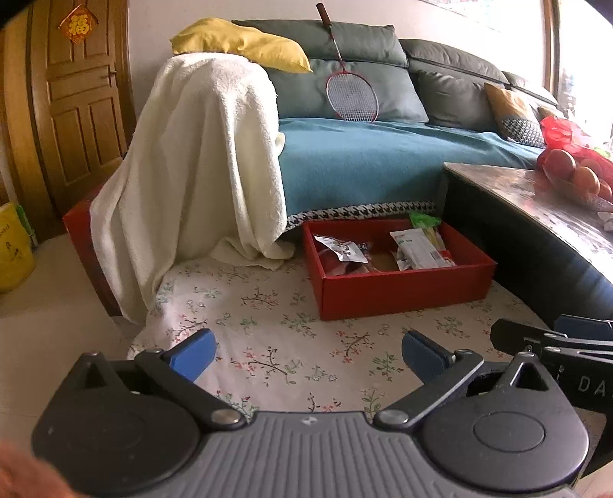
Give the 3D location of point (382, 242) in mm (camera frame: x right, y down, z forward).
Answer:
(139, -45, 526)

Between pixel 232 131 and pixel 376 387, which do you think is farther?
pixel 232 131

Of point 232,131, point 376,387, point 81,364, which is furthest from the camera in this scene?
point 232,131

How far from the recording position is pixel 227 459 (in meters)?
0.046

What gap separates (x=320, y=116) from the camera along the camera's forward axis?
89.6 cm

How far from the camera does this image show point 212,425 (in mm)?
58

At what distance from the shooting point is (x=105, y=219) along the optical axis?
39.6 cm

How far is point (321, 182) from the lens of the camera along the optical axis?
47.9 cm

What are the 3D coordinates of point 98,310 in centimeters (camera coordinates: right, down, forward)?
(-73.3, 15.2, 78.9)

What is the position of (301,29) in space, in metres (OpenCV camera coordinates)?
(-0.030, -0.939, 0.840)

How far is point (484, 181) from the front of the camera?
0.454 m

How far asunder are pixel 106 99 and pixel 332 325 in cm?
225.7

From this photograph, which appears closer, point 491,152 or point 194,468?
point 194,468

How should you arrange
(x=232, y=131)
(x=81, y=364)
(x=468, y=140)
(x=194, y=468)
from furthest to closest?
(x=468, y=140) → (x=232, y=131) → (x=81, y=364) → (x=194, y=468)

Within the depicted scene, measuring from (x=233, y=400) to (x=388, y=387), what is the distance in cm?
17.4

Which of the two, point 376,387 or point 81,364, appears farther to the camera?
point 376,387

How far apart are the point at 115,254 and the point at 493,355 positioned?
0.638m

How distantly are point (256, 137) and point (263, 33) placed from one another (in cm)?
52.5

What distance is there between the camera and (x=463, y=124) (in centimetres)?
111.3

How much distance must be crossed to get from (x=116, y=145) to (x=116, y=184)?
6.225ft

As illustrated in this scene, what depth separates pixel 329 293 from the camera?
360 mm

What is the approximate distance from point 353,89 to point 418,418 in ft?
3.650

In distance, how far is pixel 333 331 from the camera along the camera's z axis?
369mm
